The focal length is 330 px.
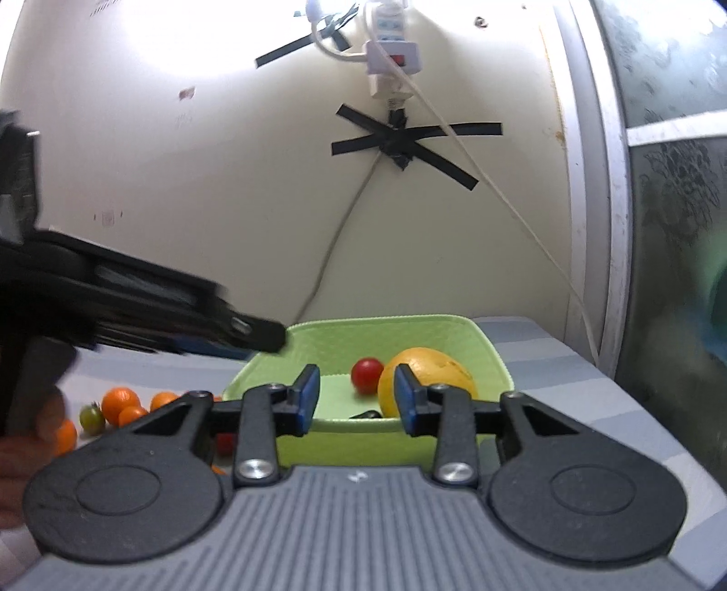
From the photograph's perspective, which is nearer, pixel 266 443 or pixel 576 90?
pixel 266 443

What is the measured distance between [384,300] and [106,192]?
46.9 centimetres

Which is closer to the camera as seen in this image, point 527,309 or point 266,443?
point 266,443

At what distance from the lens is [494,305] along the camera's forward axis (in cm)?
41.4

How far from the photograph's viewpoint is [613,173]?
0.30 metres

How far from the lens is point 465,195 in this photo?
1.268 ft

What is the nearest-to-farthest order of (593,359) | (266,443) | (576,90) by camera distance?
1. (266,443)
2. (576,90)
3. (593,359)

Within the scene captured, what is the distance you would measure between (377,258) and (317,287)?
0.08 m

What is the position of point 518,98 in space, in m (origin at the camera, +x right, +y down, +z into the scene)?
(0.213, -0.250, 0.349)

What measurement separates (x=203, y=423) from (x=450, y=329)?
0.765ft

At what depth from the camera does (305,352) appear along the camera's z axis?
0.29 metres

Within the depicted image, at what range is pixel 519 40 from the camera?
326mm

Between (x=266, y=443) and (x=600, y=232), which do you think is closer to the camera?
(x=266, y=443)

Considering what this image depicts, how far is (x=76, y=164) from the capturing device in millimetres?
413

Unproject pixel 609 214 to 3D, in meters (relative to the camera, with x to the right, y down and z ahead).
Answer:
(0.322, -0.097, 0.329)

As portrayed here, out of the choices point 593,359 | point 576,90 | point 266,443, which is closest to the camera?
point 266,443

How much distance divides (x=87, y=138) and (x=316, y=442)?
2.000 ft

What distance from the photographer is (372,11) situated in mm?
294

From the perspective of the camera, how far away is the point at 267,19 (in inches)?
13.74

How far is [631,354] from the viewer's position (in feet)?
1.03

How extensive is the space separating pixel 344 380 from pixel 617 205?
1.233 ft

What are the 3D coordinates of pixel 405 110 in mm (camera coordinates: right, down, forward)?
(62, -220, 367)

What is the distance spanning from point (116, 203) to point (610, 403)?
2.122 feet
